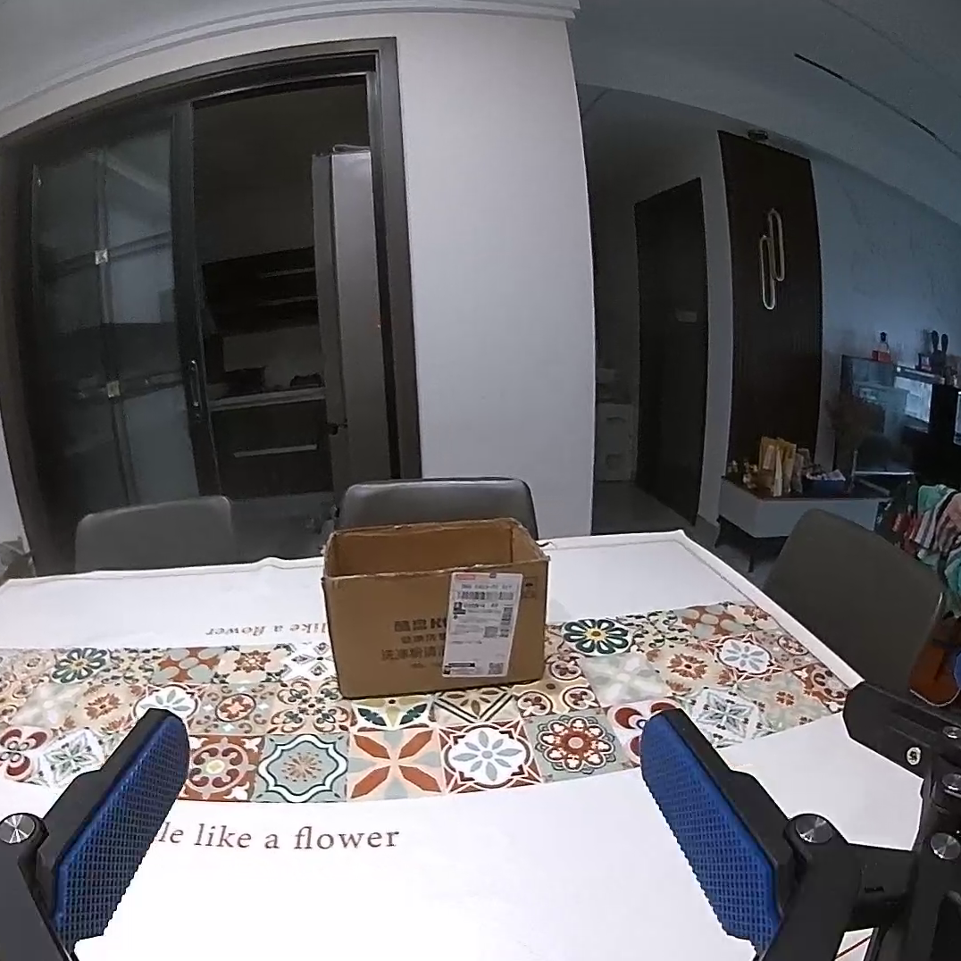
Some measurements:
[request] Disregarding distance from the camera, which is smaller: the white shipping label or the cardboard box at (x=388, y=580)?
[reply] white shipping label
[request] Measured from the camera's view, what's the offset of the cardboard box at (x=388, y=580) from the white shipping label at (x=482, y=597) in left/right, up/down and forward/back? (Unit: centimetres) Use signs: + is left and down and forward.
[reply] (9.6, -1.7, -1.5)
